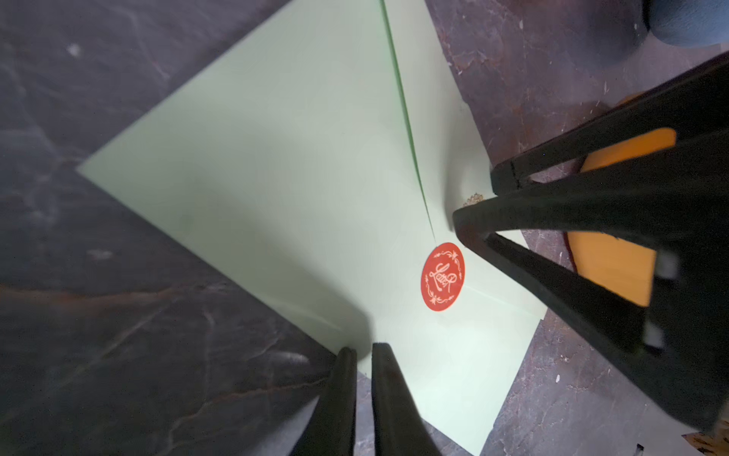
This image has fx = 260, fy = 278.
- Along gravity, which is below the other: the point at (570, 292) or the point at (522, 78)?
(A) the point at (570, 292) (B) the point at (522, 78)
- B
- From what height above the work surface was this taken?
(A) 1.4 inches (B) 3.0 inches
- B
